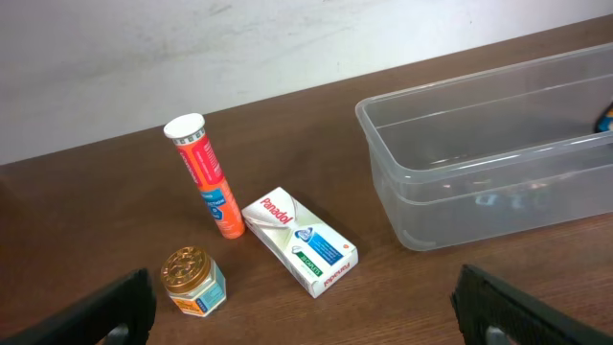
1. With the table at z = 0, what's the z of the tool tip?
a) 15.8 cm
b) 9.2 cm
a
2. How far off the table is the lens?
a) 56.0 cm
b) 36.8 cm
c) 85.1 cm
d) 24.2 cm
d
